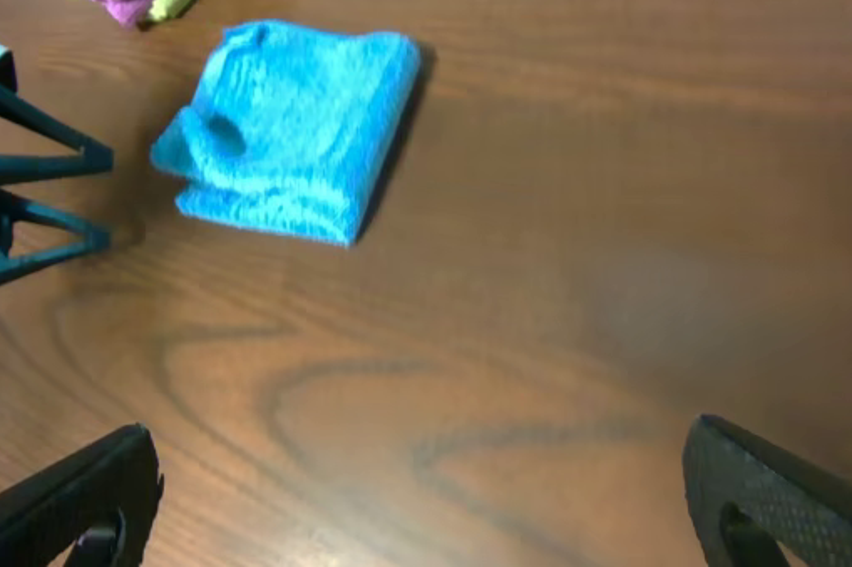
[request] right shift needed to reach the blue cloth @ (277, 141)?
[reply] no
